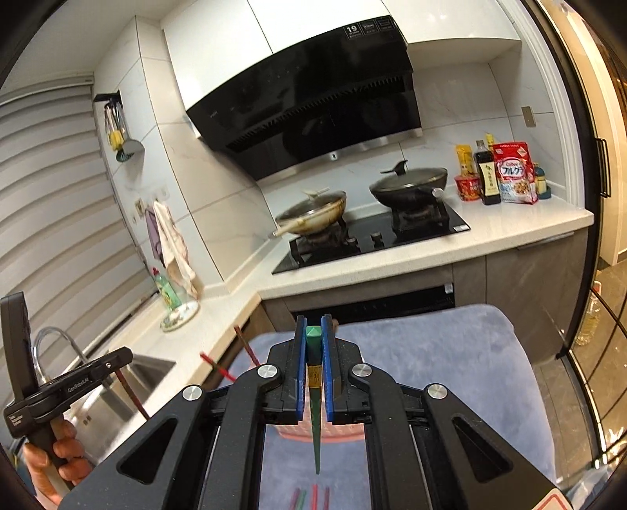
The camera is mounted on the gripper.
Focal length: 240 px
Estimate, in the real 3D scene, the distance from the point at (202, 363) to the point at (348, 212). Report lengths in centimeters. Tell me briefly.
99.0 cm or so.
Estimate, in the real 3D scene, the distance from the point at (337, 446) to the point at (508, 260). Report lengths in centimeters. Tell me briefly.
71.2 cm or so.
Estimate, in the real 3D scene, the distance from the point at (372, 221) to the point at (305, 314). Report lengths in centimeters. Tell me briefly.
53.7 cm or so.
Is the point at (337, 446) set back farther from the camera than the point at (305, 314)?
no
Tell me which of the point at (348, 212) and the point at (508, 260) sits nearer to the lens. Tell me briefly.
Closer: the point at (508, 260)
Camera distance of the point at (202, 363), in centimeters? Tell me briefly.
The depth is 57.0 cm.
